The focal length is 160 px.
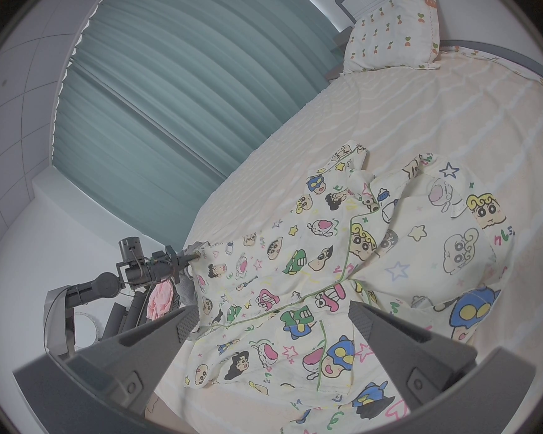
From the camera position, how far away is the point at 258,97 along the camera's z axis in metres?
1.195

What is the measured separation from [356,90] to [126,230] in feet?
9.684

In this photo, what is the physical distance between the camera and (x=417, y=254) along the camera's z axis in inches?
5.75

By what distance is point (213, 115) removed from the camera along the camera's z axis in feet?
4.131

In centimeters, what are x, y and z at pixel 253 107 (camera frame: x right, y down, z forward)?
(-15.1, -93.7, 124.5)

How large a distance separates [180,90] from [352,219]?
1662mm

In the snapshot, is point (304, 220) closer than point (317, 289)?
No

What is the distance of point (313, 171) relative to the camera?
1.311 ft

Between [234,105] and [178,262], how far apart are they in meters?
1.357

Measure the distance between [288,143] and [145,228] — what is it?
241.9cm

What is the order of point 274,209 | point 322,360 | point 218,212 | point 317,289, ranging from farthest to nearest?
1. point 218,212
2. point 274,209
3. point 317,289
4. point 322,360

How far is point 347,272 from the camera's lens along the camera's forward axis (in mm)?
183

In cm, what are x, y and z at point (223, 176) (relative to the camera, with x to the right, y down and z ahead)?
(-50.2, -43.0, 164.4)

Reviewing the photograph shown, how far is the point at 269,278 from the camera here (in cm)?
28.8

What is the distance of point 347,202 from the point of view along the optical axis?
25.2cm

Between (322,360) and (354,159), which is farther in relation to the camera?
(354,159)

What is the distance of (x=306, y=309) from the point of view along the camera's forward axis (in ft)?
0.656

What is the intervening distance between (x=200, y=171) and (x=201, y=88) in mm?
802

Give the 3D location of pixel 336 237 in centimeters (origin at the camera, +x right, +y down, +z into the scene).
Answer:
(10.0, 3.1, 23.6)

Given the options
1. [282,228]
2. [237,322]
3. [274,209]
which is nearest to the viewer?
[237,322]

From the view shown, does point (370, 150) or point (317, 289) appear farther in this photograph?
point (370, 150)

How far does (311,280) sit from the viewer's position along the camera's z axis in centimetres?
22.1

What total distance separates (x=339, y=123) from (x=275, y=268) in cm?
47.1
